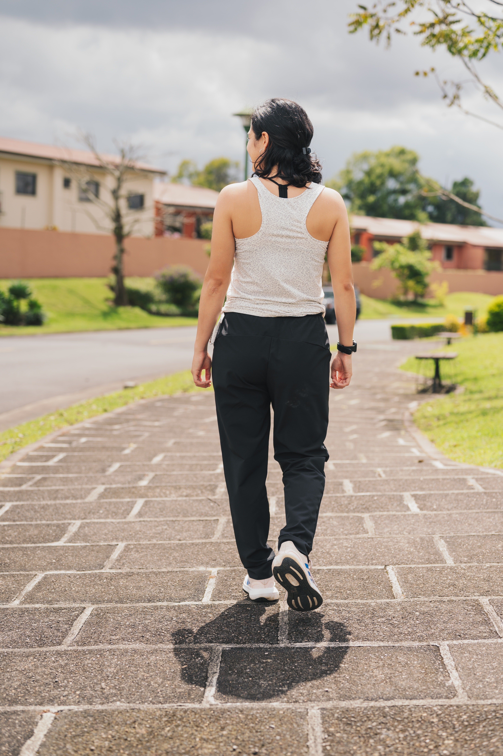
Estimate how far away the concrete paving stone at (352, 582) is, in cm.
286.7
